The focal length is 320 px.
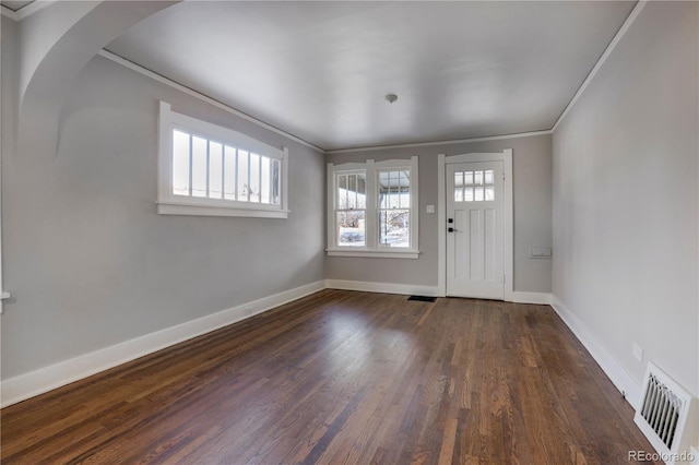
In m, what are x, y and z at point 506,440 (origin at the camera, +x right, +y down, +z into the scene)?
(0.81, 1.07, 1.66)

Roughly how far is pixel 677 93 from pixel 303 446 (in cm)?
254

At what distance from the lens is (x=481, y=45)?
96.0 inches

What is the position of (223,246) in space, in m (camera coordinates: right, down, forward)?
(-1.41, 0.15, 3.61)

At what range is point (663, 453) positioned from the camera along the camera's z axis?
59.1 inches

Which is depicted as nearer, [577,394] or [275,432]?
[275,432]

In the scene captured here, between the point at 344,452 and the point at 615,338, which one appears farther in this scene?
the point at 615,338

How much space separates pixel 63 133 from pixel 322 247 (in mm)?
3901

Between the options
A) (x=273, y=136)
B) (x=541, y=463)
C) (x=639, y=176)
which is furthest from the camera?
(x=273, y=136)

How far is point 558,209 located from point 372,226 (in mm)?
2683

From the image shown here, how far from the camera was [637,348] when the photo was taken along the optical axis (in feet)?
6.42

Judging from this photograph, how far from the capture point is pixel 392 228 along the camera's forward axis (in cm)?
550

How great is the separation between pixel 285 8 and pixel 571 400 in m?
3.06

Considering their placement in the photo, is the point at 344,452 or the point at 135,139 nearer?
the point at 344,452

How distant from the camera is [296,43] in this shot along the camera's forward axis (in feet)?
7.90

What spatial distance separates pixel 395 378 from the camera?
2365mm

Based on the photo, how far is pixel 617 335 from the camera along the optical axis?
2.26m

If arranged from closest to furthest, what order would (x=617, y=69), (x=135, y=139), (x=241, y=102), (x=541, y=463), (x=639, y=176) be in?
(x=541, y=463) < (x=639, y=176) < (x=617, y=69) < (x=135, y=139) < (x=241, y=102)

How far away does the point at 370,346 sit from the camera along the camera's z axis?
3.00m

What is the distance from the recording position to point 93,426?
1783mm

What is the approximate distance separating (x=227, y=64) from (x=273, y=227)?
216 centimetres

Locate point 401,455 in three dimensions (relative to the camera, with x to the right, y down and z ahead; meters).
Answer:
(0.25, 1.07, 1.55)

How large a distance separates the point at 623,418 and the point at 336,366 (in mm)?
1818
